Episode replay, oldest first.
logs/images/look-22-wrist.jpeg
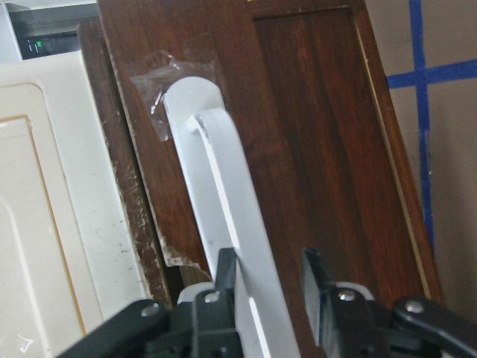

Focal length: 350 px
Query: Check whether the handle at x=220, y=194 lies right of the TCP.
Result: no
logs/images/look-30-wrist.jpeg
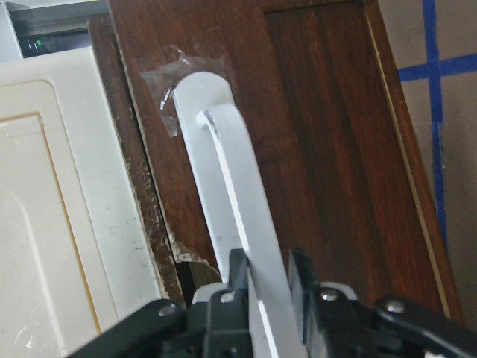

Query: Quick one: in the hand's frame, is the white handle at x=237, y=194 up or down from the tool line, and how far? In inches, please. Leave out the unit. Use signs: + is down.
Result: -1.3
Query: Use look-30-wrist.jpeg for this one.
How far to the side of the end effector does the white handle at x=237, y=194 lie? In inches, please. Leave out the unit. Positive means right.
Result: -0.6
